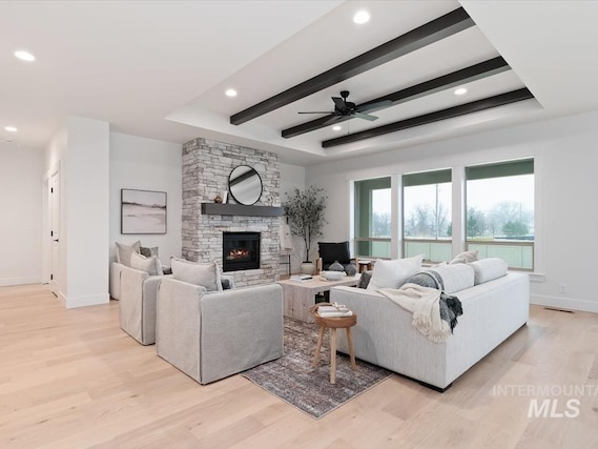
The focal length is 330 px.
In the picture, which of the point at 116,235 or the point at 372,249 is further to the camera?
the point at 372,249

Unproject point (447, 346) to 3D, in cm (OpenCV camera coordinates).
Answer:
(102, 84, 235)

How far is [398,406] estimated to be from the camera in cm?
222

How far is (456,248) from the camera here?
6.11m

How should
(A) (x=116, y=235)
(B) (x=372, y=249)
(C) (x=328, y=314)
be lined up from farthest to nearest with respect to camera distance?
(B) (x=372, y=249), (A) (x=116, y=235), (C) (x=328, y=314)

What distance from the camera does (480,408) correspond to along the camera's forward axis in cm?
221

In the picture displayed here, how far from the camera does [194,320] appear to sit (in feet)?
8.14

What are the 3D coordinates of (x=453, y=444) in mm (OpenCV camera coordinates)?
(831, 1186, 1842)

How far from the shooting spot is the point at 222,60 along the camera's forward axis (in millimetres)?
3292

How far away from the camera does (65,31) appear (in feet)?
8.92

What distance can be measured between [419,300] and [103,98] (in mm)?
4310

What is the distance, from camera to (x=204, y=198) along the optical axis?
6052 mm

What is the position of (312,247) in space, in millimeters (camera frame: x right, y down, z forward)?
(338, 592, 8575)

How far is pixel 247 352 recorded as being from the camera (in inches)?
106

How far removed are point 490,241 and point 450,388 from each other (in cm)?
413

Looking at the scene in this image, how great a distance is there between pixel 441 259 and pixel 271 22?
5289 millimetres

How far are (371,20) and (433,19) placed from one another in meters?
0.54

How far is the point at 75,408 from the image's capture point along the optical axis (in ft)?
6.96

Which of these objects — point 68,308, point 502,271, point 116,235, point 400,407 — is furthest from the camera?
point 116,235

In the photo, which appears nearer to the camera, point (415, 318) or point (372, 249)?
point (415, 318)

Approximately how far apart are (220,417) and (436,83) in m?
4.28

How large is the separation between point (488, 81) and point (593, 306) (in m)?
3.40

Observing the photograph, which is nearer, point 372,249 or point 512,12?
point 512,12
